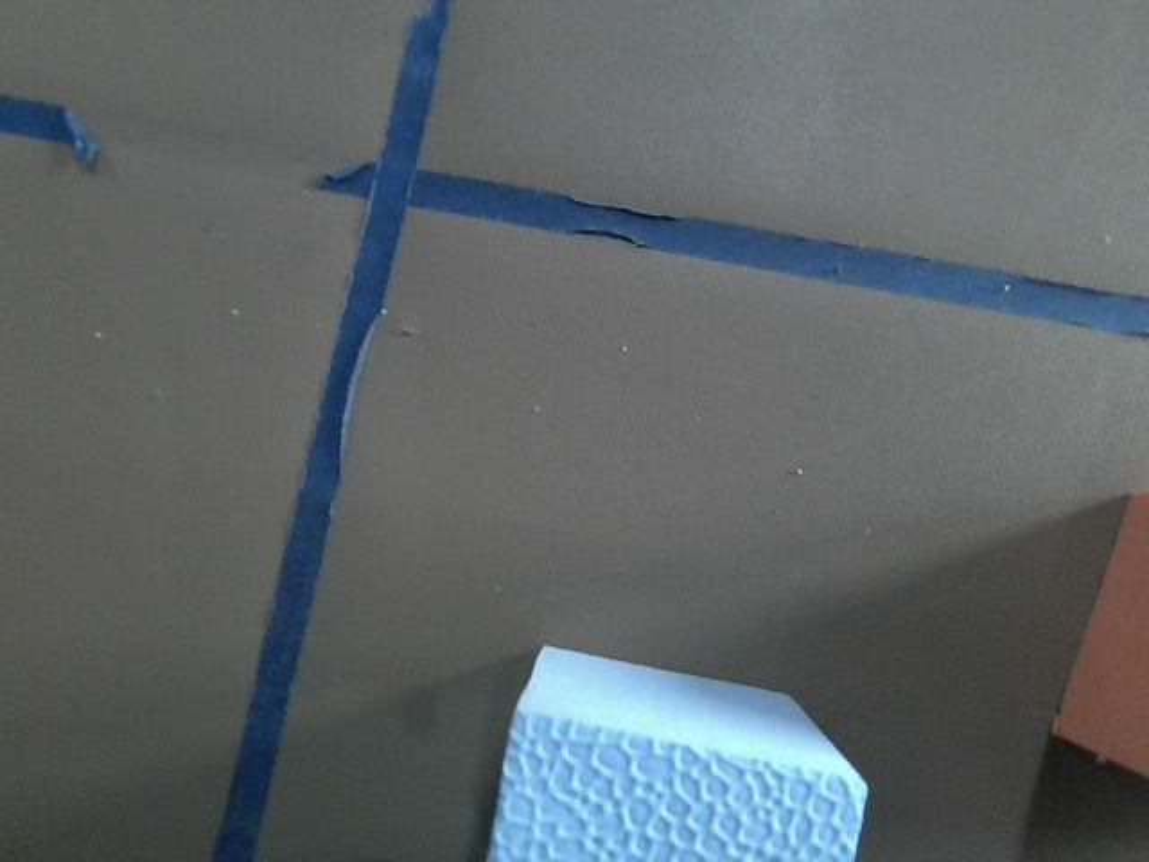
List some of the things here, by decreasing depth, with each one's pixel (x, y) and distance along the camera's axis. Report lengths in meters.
- blue tape: [42, 121], 0.215 m
- blue tape: [354, 180], 0.210 m
- blue tape: [887, 272], 0.203 m
- blue tape: [302, 557], 0.203 m
- light blue textured block: [609, 760], 0.136 m

